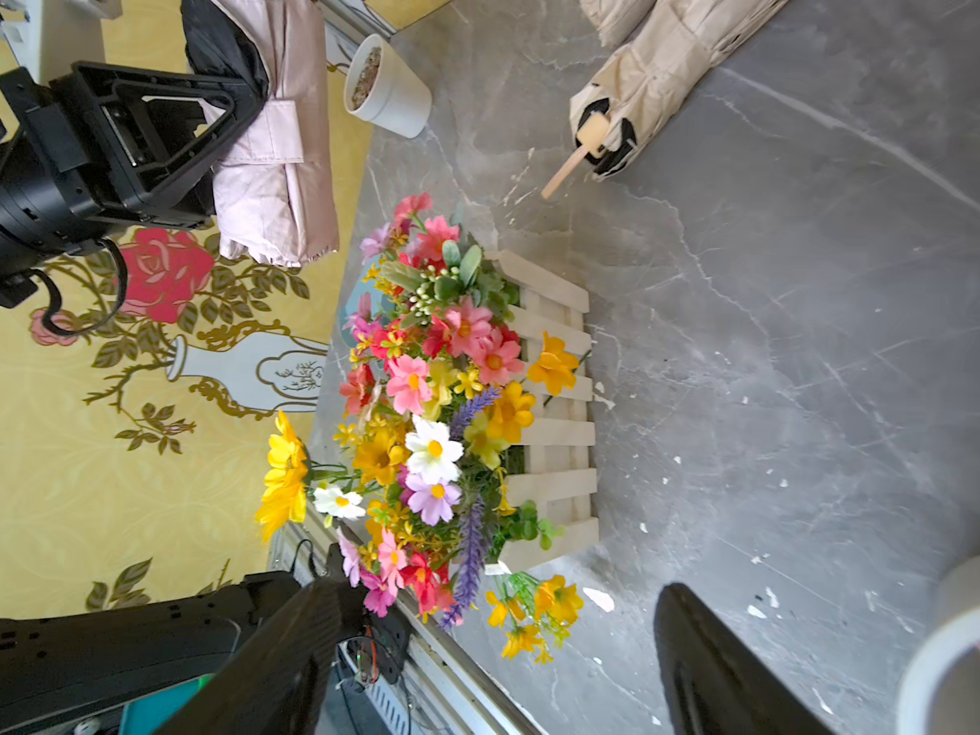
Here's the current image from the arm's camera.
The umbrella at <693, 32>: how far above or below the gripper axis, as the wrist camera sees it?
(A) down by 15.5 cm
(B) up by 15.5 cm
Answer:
(B) up by 15.5 cm
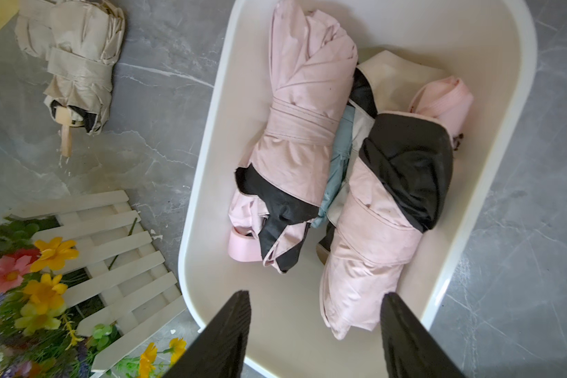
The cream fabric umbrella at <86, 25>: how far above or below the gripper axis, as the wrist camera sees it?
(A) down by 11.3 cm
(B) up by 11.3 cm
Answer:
(B) up by 11.3 cm
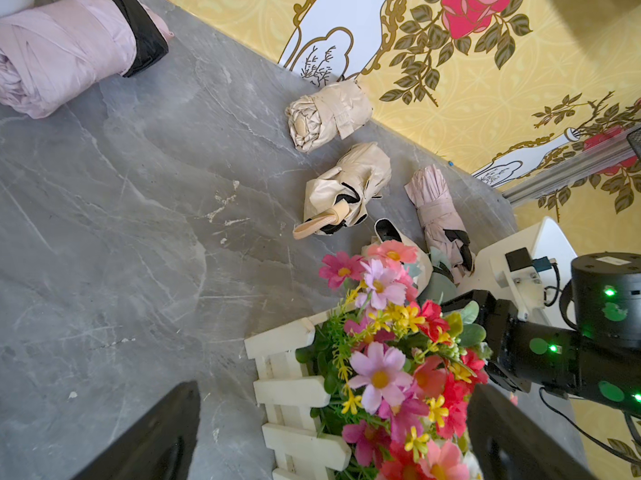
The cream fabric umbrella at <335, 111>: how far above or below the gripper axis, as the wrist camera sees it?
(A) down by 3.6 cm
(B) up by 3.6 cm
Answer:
(B) up by 3.6 cm
